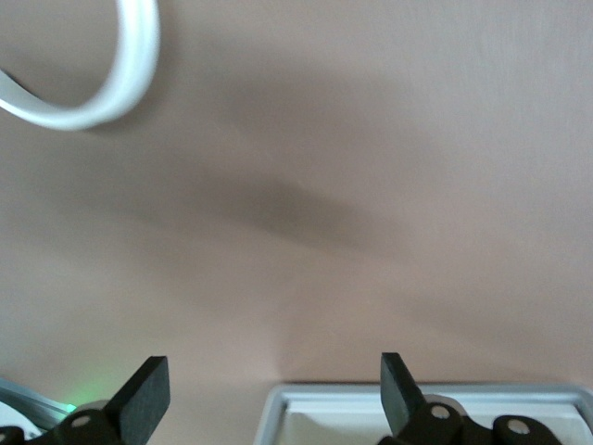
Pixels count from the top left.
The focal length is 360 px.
Operator: Checking: how far is pixel (139, 394) from my camera right now?
A: 12.3cm
B: 22.6cm
C: 75.9cm
D: 41.4cm
Robot: A
Operator: Estimate the true distance between pixel (191, 391) and pixel (141, 113).
A: 19.2cm
B: 30.5cm
Robot: B
Operator: So which is further, pixel (125, 169) or pixel (32, 298)?
A: pixel (32, 298)
B: pixel (125, 169)
Robot: A
Operator: How much distance separates the camera from pixel (355, 389)?
A: 170.0cm
B: 58.4cm
C: 99.6cm
D: 34.2cm
Robot: D
